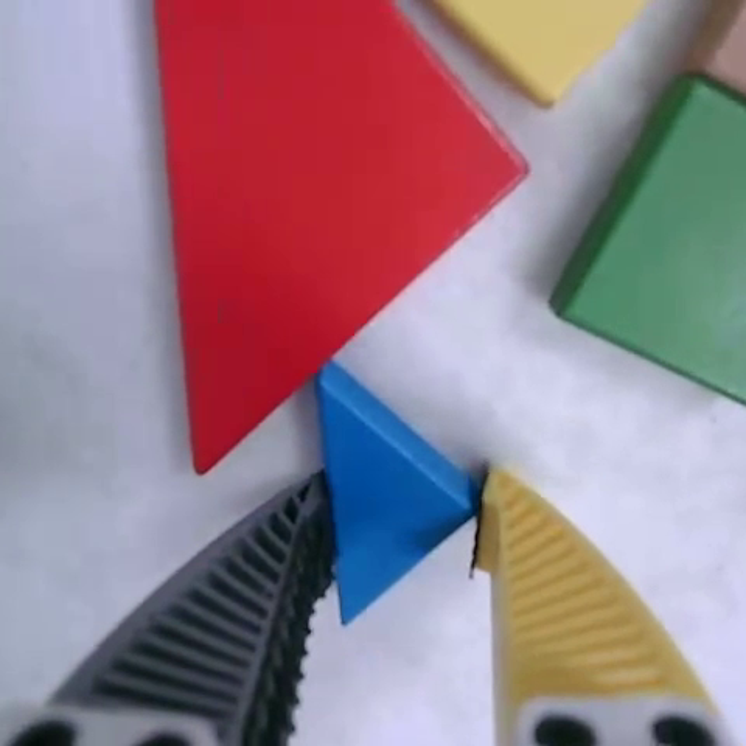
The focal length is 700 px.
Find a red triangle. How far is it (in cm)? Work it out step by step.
Pixel: (291, 187)
Opposite edges: (172, 237), (488, 211)
Span in the image = sqrt((488 - 172)^2 + (237 - 211)^2) = 317 px
Real span ≈ 4.4 cm
Distance = focal length * real span / span in the image = 700 * 4.4 / 317 = 9.7 cm
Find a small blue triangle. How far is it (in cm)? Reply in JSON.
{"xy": [384, 468], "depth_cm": 11.0}
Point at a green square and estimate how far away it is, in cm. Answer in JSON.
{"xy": [726, 257], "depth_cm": 9.5}
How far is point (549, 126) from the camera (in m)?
0.101
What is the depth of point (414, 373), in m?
0.114
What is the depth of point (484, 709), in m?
0.138
